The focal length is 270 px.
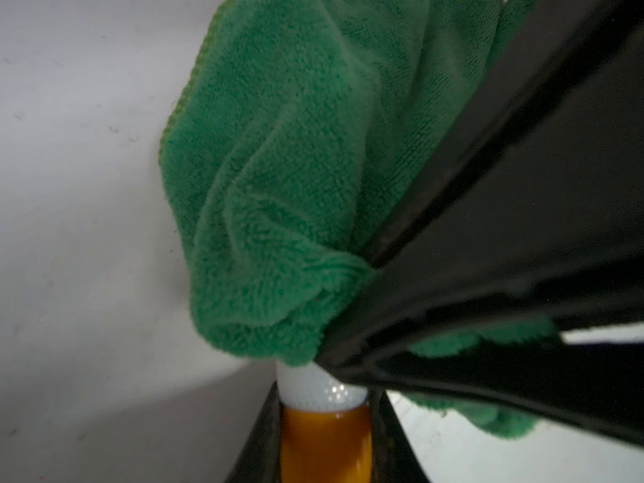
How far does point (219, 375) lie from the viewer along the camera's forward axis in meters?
0.10

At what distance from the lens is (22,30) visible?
0.352 ft

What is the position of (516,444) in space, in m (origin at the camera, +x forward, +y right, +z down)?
(0.113, 0.080, 0.079)

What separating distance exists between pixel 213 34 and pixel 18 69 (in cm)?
8.3

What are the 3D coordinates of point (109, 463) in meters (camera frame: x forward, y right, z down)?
(0.082, -0.065, 0.063)

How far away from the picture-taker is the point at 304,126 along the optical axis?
0.226 ft

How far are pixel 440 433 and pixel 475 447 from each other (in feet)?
0.05

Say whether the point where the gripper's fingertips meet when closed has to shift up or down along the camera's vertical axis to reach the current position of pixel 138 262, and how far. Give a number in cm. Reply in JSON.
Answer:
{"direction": "up", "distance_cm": 4.2}

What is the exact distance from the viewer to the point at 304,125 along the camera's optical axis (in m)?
0.07

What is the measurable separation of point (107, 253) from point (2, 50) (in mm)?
89

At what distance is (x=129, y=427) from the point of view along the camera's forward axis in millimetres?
85

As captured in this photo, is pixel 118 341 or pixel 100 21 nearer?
pixel 118 341

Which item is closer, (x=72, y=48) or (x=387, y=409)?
(x=387, y=409)

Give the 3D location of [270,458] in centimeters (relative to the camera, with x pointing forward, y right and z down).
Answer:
(6.4, -1.2, 4.7)

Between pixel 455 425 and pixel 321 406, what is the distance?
0.07 metres

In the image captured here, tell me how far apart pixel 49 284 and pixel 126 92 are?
7.5 centimetres

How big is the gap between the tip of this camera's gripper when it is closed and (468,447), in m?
0.07

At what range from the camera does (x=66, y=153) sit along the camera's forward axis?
0.10 m

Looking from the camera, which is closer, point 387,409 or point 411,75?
point 387,409

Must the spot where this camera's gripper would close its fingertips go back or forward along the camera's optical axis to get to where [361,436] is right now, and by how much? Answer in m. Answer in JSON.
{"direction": "back", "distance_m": 0.023}

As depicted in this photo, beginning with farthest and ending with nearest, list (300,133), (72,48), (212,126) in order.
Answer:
(72,48) → (212,126) → (300,133)

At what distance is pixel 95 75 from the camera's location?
10.9 centimetres

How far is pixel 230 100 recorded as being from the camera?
0.288 feet

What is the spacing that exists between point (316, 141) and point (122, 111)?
0.09 meters

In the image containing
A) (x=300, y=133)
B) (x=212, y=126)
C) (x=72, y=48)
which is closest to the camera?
(x=300, y=133)

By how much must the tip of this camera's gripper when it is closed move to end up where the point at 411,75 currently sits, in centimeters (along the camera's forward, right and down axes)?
(0.3, 3.4, -10.6)

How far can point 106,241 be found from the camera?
9.5cm
